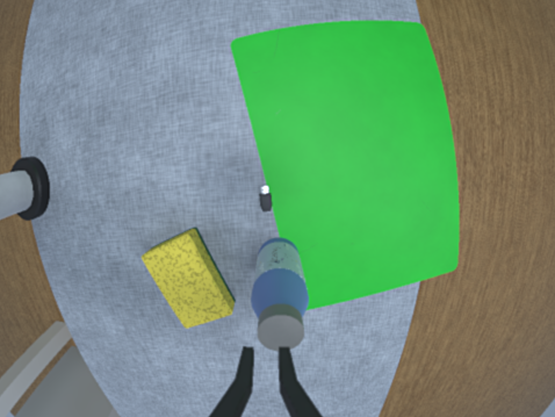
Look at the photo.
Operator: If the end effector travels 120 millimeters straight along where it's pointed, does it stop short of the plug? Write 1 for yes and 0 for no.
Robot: 1
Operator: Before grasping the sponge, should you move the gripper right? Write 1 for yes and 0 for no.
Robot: 0
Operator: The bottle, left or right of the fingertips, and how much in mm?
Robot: 9 to the right
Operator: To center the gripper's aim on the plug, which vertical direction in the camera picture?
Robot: up
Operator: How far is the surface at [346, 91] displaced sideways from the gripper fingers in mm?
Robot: 79 to the right
